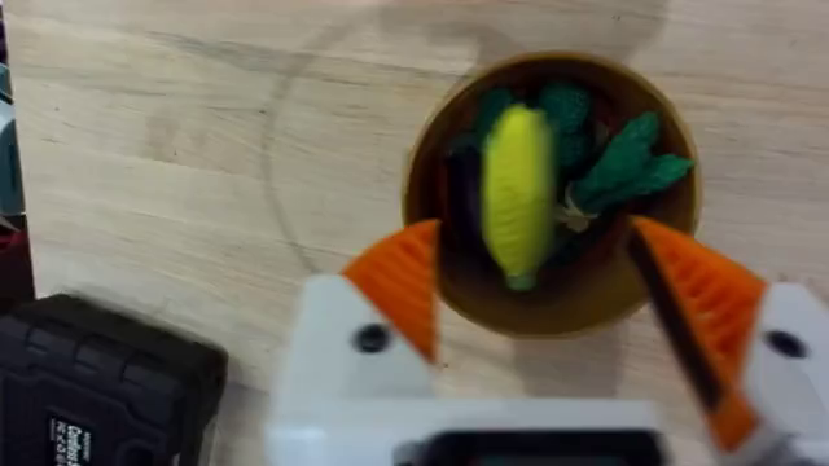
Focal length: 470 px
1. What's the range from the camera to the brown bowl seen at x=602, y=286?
About 26.9 centimeters
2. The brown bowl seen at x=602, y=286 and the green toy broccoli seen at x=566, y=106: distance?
About 10.3 centimeters
